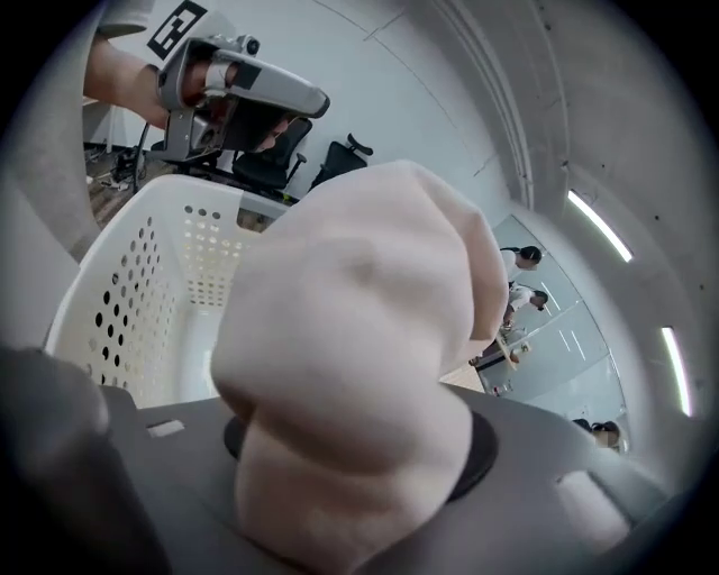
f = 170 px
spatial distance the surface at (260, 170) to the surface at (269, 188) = 0.22 m
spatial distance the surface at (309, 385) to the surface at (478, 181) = 3.47 m
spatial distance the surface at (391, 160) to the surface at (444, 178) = 0.92 m
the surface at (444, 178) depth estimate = 2.12 m
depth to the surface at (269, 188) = 1.18 m
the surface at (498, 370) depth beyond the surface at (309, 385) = 2.26 m
